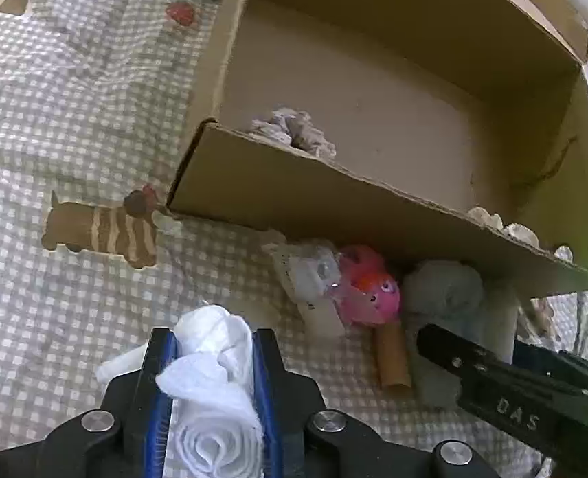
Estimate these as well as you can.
measured depth of the spot at pixel x=32, y=273: 171mm
depth at the spot at pixel x=124, y=394: 81mm
true distance the spot at pixel x=124, y=394 to the spot at pixel x=23, y=306: 118mm
the spot at pixel x=44, y=335 camera distance: 160mm
camera depth of the spot at pixel x=73, y=181: 192mm
3D distance between the spot at pixel x=152, y=417 and the spot at pixel x=32, y=273: 138mm
far object the spot at pixel x=152, y=417 vs the spot at pixel x=218, y=195: the spot at pixel x=218, y=195
depth to the spot at pixel x=23, y=306: 162mm
